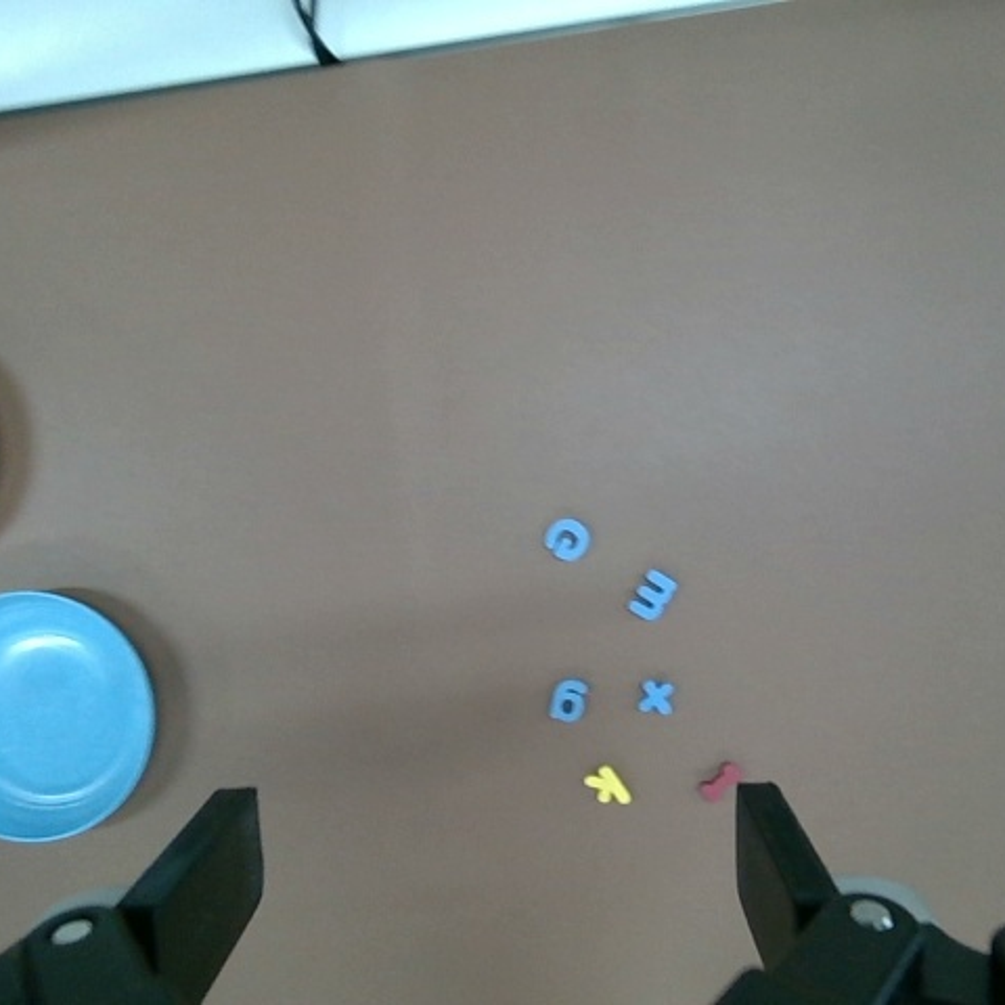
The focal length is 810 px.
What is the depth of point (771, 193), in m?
0.618
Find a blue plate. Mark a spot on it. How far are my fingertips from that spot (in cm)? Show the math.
Where the fingertips would meet: at (497, 800), depth ≈ 16.4 cm
Blue plate: at (28, 696), depth ≈ 64.7 cm
Forward = object depth − fingertip depth = 64.7 − 16.4 = 48.3 cm
Right of the fingertips ≈ -41.1 cm
Down from the fingertips ≈ 9.4 cm
Distance = √(forward² + right² + down²) = √(48.3² + (-41.1)² + 9.4²) = 64.1 cm
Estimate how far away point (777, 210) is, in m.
0.618
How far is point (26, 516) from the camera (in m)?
0.650
